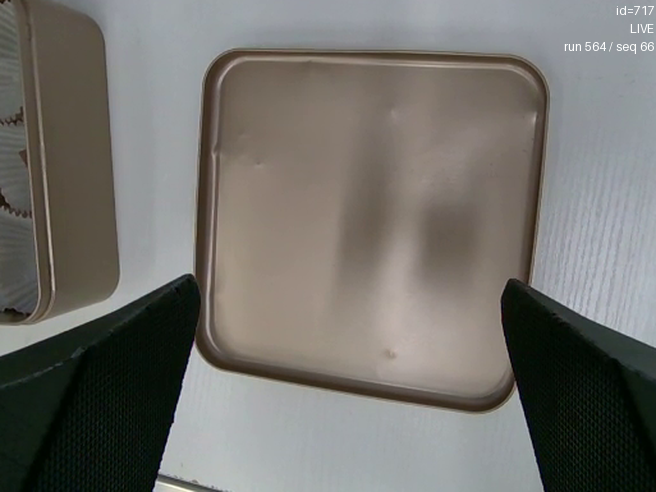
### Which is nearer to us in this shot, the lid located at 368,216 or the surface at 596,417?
The surface at 596,417.

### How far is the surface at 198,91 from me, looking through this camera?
29.5 cm.

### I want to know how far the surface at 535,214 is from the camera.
24.8 cm.

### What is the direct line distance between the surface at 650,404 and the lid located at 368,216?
20.7 cm.

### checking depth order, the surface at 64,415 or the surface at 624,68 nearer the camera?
The surface at 64,415.

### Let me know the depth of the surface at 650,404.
7.3 cm.

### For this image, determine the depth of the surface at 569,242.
24.7 cm.

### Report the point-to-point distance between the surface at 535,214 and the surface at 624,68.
8.2 cm.

